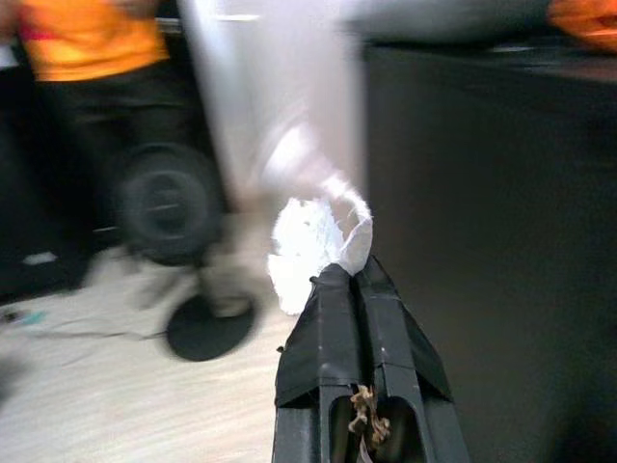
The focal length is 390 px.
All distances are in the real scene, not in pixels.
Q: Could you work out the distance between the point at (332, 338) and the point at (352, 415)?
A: 0.5 inches.
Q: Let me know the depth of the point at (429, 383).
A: 2.6 inches.
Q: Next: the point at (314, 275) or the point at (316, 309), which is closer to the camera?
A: The point at (316, 309).
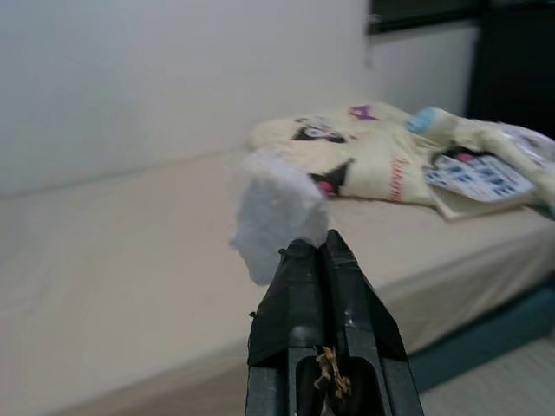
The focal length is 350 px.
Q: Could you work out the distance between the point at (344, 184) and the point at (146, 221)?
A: 19.7 inches.
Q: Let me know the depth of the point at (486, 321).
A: 31.4 inches.
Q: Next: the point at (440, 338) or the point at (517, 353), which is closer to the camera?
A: The point at (440, 338).
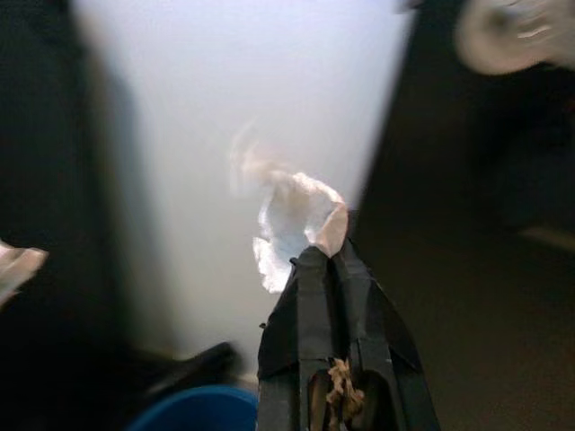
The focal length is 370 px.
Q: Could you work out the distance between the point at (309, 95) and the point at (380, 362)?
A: 16.9 inches.
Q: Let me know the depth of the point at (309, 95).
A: 18.0 inches.
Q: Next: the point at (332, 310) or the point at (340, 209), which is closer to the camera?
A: The point at (332, 310).
